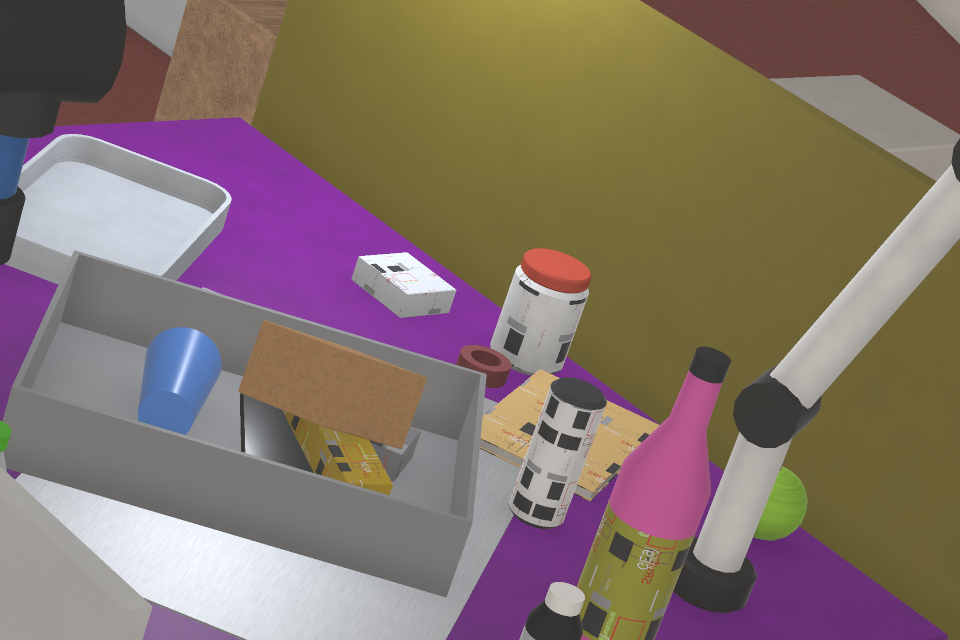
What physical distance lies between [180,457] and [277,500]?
8.9 cm

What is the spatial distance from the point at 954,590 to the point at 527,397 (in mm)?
455

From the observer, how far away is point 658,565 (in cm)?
231.0

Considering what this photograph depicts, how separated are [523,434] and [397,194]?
0.512 meters

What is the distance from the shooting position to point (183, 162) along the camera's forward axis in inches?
121.80

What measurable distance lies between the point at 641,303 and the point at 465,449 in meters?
0.401

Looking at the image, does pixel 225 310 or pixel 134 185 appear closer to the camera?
pixel 225 310

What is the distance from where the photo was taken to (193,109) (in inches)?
152.18

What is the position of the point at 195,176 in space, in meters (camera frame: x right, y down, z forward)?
(-0.299, -0.151, 2.983)

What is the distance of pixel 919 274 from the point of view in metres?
2.391

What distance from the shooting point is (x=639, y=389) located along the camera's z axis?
292.2 cm

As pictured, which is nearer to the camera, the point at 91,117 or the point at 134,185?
the point at 134,185

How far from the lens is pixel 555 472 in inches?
100.30

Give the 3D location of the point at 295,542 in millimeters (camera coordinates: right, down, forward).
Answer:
(-156, 188, 2396)

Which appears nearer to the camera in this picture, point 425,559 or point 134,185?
point 425,559

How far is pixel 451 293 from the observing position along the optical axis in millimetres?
2935

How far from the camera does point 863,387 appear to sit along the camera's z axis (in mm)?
2724

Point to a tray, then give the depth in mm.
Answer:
[112,210], 2914 mm
